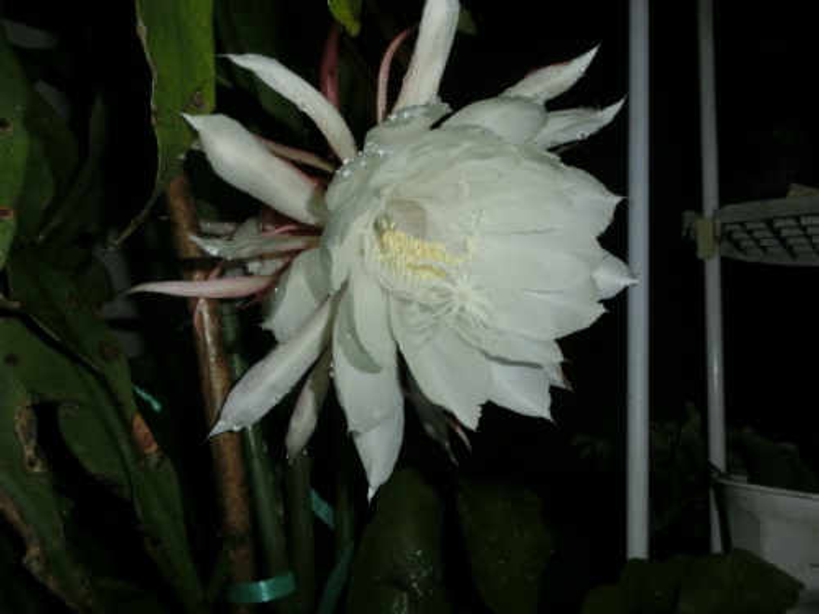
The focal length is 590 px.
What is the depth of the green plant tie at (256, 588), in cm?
42.0
